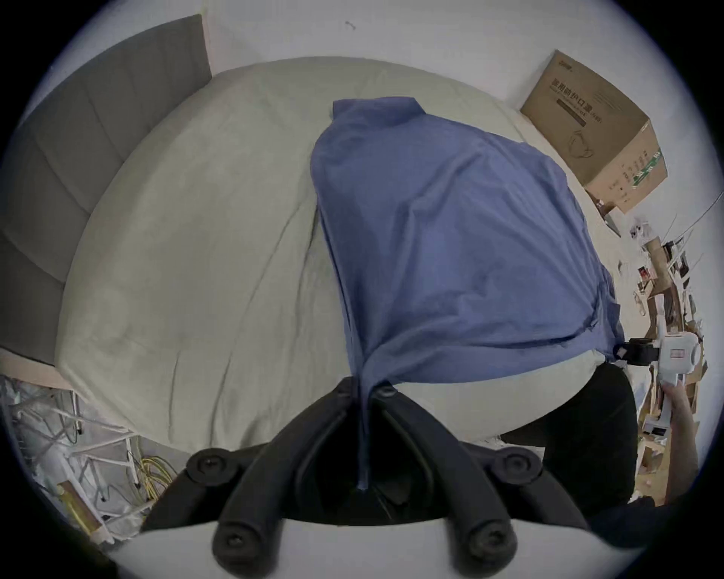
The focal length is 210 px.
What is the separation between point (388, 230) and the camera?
22.9 cm

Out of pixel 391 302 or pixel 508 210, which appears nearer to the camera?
pixel 391 302

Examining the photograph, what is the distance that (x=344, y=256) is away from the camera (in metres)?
0.21

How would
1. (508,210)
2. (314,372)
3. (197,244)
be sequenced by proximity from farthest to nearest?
(508,210), (197,244), (314,372)

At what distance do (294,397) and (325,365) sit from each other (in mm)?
38

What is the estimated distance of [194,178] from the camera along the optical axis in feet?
0.72

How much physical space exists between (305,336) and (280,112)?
0.40 m

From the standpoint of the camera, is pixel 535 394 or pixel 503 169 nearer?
pixel 535 394

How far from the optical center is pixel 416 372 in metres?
0.18

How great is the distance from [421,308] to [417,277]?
0.03 meters

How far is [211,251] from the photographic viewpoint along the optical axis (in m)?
0.19

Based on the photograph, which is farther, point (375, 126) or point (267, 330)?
point (375, 126)

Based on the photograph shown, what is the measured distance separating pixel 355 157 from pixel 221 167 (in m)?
0.19

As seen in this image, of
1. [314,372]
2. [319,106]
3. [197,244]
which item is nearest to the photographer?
[314,372]

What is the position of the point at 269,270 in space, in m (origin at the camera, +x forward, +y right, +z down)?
(0.192, -0.088, -0.019)

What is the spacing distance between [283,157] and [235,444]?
0.34 metres

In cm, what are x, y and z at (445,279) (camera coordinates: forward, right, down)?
(22.2, 9.0, -1.2)

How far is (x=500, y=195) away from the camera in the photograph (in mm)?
281

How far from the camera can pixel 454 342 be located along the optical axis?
19.6 cm

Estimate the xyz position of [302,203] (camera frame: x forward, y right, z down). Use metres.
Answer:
(0.222, -0.066, -0.097)

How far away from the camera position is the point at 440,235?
0.24 meters

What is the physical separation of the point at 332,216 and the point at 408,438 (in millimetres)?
210

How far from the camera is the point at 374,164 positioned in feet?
0.84
